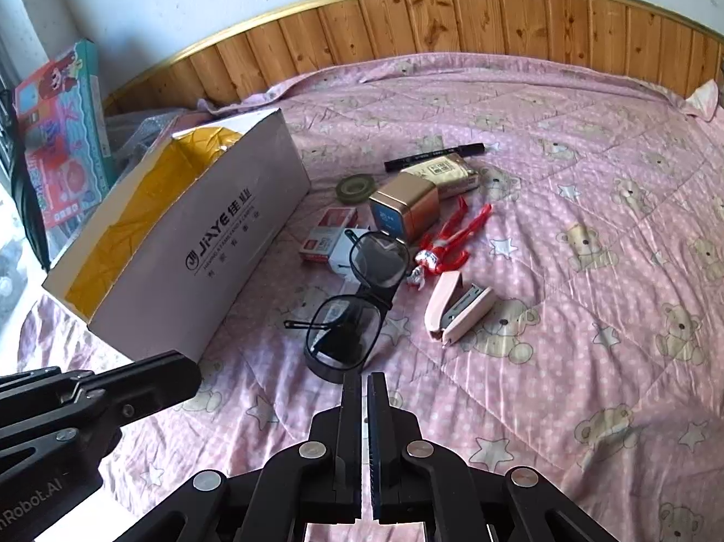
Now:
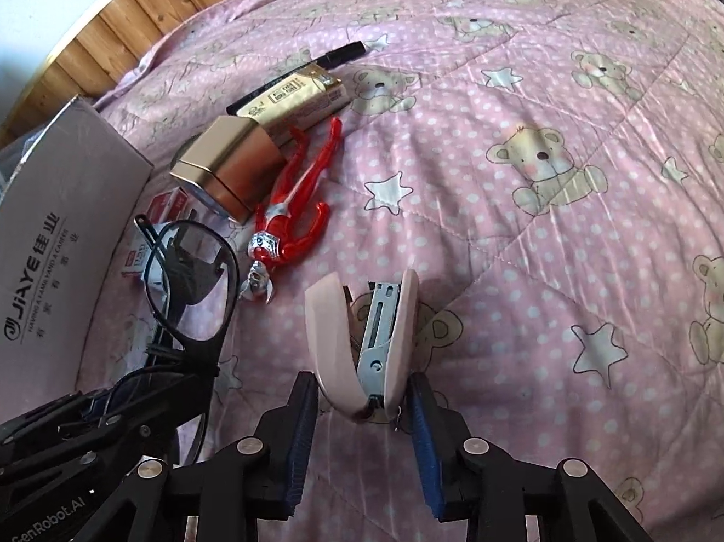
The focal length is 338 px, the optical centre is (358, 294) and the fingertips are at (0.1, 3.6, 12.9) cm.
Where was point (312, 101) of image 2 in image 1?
[459, 181]
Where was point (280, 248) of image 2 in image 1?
[437, 264]
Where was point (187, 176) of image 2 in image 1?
[390, 204]
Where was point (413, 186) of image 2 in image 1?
[518, 246]
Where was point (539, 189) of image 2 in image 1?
[581, 259]
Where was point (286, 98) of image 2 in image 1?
[442, 173]
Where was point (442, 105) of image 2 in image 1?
[533, 203]
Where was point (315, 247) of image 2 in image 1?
[460, 268]
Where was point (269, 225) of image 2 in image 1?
[433, 250]
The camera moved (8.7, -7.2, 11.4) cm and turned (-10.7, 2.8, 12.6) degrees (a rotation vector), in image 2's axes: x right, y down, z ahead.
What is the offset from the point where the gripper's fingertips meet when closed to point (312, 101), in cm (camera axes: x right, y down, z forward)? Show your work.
Same point in image 1: (459, 181)
Lens distortion: too large to triangulate
Depth ≈ 20.0 cm
Right of the camera ≈ -3.1 cm
Down from the camera ≈ -13.0 cm
From the fingertips = (right, down, depth) - fingertips = (-3.1, -13.0, 20.0) - (0.1, 3.6, 12.9) = (-3.2, -16.6, 7.1) cm
Between the fingers? no
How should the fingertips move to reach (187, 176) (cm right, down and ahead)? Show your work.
Same point in image 1: (390, 204)
Lens distortion: too large to triangulate
Depth ≈ 16.8 cm
Right of the camera ≈ -9.9 cm
Down from the camera ≈ -6.8 cm
From the fingertips = (right, down, depth) - fingertips = (-9.9, -6.8, 16.8) - (0.1, 3.6, 12.9) = (-10.0, -10.4, 3.9) cm
Between the fingers? no
